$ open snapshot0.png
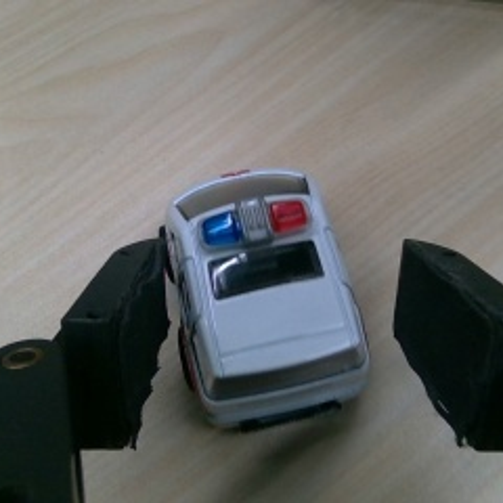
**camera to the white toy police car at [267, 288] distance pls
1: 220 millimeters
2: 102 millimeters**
2

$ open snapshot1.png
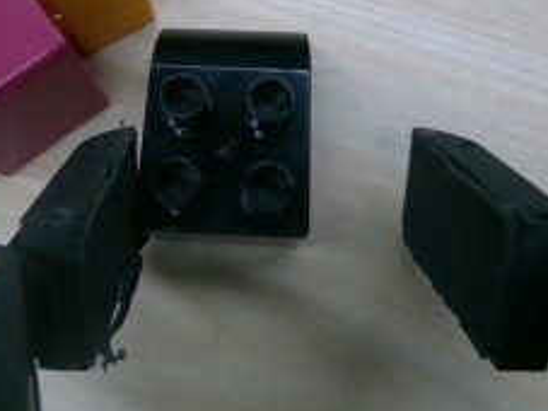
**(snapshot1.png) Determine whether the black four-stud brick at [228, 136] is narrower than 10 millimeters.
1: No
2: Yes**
1

